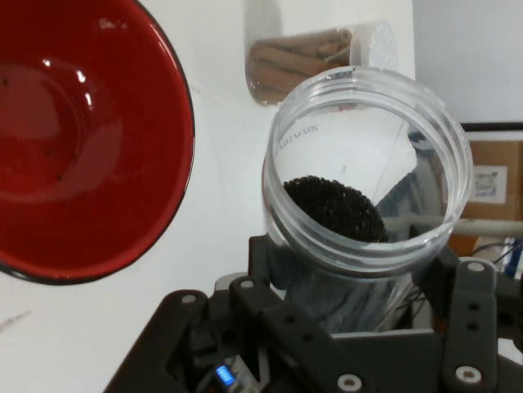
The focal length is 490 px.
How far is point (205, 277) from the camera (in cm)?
41.6
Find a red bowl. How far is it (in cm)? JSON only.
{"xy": [96, 124], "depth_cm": 30.5}
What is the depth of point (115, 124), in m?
0.307
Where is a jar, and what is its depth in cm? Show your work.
Position in the image: (279, 61)
Endpoints: (246, 74), (396, 51)
Span in the image = √((396 − 246)² + (74 − 51)²) = 152 px
True span ≈ 13.0 cm
Depth = focal length × true span / span in the image = 490 × 13.0 / 152 = 41.9 cm
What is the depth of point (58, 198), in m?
0.290
